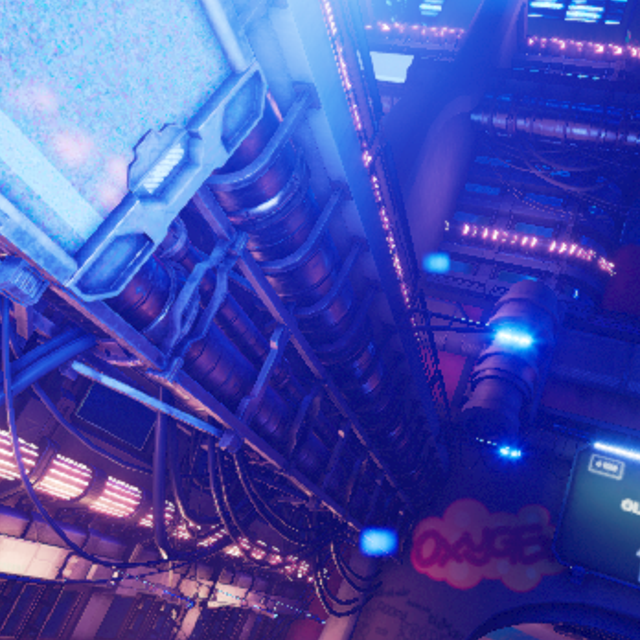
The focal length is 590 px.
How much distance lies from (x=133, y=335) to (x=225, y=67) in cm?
331

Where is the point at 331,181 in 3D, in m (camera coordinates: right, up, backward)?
(0.30, 2.35, -10.57)

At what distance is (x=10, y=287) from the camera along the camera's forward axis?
20.7 feet

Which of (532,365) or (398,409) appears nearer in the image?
(398,409)

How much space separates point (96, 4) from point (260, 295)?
561 cm

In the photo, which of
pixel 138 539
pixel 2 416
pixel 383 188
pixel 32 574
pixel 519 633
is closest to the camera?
pixel 2 416

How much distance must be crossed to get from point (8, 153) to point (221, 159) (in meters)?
2.14

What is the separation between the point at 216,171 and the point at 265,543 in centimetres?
1626

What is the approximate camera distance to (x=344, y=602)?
2228 centimetres

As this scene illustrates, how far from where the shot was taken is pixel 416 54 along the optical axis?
47493 millimetres

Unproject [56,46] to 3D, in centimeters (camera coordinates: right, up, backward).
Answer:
(-198, 208, -522)

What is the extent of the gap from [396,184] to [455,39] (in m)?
50.4

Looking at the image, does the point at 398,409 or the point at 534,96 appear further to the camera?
the point at 534,96

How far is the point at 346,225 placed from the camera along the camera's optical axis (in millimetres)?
11627

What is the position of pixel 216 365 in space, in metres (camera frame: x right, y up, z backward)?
(-1.61, -0.78, -9.96)

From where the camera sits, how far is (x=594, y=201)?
4434 centimetres

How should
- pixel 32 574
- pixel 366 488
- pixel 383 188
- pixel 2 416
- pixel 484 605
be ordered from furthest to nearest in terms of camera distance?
1. pixel 383 188
2. pixel 484 605
3. pixel 366 488
4. pixel 32 574
5. pixel 2 416

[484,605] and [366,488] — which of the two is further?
[484,605]

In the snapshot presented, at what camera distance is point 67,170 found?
5627 millimetres

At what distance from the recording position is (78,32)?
5314mm

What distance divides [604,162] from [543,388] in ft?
70.3

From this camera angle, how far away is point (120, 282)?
6318mm

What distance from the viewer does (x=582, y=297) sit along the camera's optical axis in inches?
1630
